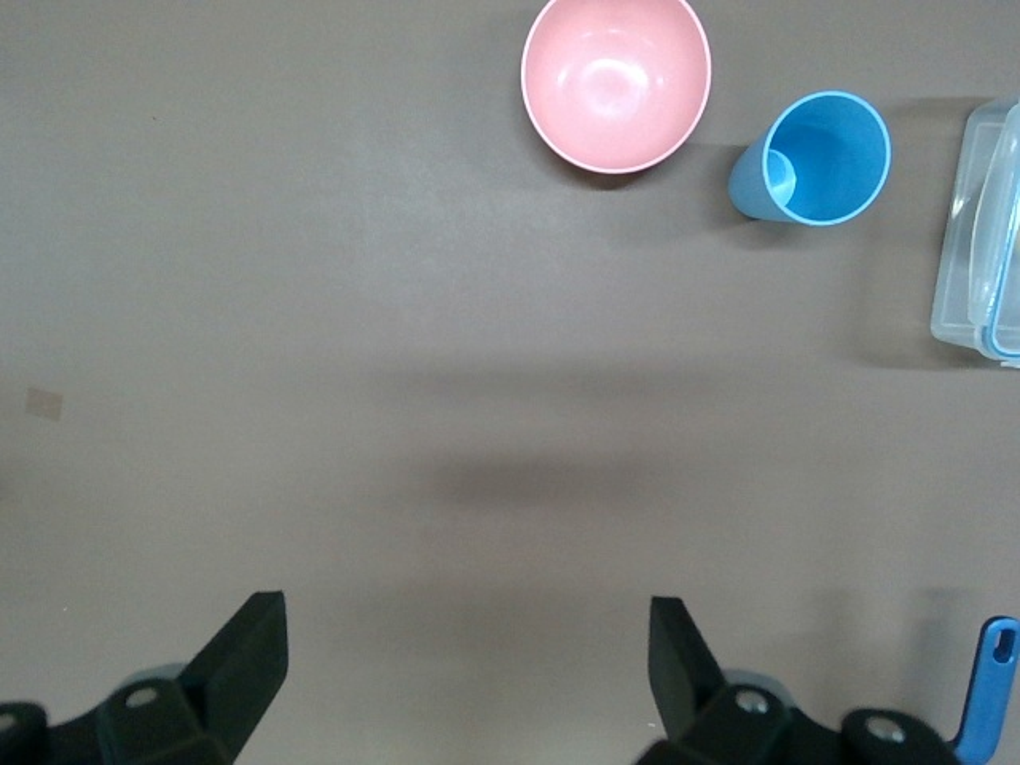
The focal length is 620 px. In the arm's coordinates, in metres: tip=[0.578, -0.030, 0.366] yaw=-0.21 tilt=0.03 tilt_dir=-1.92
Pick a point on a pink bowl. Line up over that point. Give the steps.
Pink bowl: at (614, 70)
Spot straight below the gripper: (499, 392)
Error right in the image ≈ 0.093 m
Error up in the image ≈ 0.251 m
Image right, in the arm's axes = (cos(yaw), sin(yaw)) = (cos(-0.21), sin(-0.21)) = (0.978, -0.208)
Image up, in the arm's axes = (-sin(yaw), cos(yaw)) = (0.208, 0.978)
Move = error right · image right + error up · image up = 0.093 · (0.978, -0.208) + 0.251 · (0.208, 0.978) = (0.143, 0.226) m
New position = tip + move = (0.578, -0.030) + (0.143, 0.226) = (0.721, 0.196) m
Distance to move = √(0.143² + 0.226²) = 0.267 m
Already lined up (within 0.02 m)? 0.267 ≥ 0.02, so no
